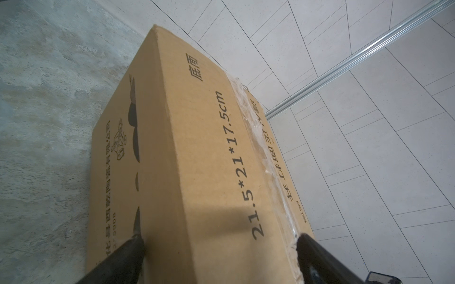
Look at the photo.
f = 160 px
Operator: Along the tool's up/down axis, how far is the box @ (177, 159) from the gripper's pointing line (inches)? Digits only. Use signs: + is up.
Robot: 1.8
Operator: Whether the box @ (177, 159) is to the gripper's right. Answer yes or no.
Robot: No
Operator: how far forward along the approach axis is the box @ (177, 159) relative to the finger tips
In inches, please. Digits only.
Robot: 0.5
